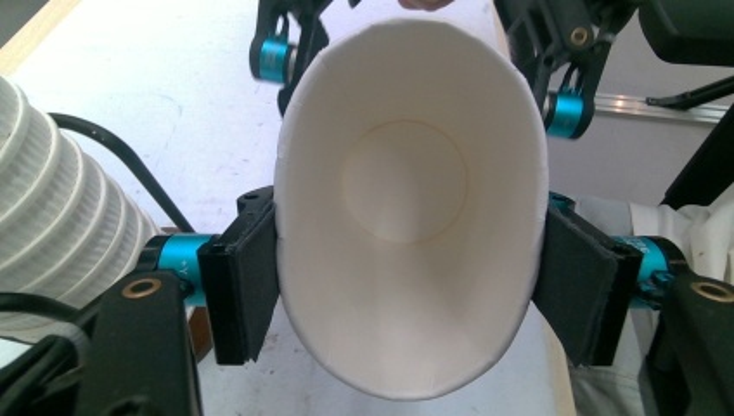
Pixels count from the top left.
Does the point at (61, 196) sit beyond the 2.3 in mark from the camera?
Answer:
yep
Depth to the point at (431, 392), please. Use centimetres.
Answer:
~9.2 cm
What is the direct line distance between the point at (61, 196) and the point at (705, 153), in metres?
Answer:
~0.552 m
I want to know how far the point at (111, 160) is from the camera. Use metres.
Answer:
~0.321 m
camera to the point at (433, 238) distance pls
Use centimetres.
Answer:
~15.2 cm
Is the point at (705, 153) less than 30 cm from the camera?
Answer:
nope
